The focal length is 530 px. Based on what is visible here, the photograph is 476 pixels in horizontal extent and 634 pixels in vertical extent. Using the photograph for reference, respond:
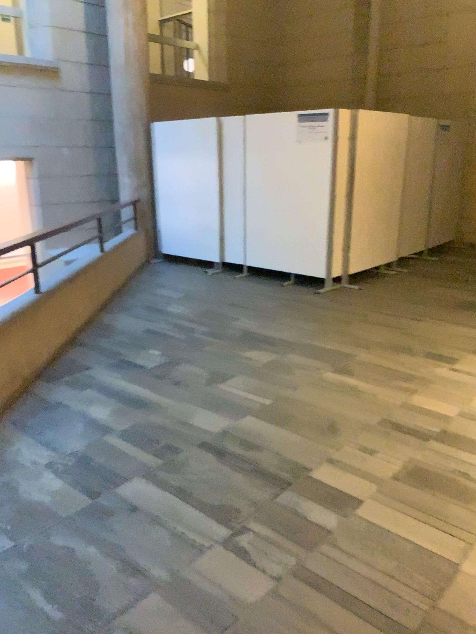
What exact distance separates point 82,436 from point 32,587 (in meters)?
1.07

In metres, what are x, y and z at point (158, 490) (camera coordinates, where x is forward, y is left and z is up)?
(2.40, 0.35, -0.82)

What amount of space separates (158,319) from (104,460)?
92.1 inches

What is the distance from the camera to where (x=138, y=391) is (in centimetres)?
344

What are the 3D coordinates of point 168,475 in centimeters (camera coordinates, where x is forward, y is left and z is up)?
(251, 32, -78)

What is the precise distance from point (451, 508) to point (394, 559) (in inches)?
18.0

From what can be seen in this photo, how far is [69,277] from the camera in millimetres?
4516

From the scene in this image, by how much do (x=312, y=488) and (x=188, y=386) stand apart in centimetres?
131

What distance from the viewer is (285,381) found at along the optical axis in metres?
3.56

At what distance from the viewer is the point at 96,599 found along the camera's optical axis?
181 cm

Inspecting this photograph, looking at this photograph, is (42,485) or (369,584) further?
(42,485)

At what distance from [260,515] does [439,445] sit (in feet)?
3.64

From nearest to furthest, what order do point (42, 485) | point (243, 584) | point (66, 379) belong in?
point (243, 584) < point (42, 485) < point (66, 379)

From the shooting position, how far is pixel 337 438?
9.29ft

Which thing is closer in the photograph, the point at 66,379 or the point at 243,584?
the point at 243,584

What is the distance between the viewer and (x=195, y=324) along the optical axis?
15.6 feet

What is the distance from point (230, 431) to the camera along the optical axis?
9.57 feet

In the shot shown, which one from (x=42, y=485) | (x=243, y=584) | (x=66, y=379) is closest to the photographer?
(x=243, y=584)

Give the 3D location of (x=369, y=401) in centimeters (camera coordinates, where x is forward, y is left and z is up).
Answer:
(326, -81, -56)

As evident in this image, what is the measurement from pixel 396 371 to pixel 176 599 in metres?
2.38

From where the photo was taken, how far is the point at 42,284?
3.99 m

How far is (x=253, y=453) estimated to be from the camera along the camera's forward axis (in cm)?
269
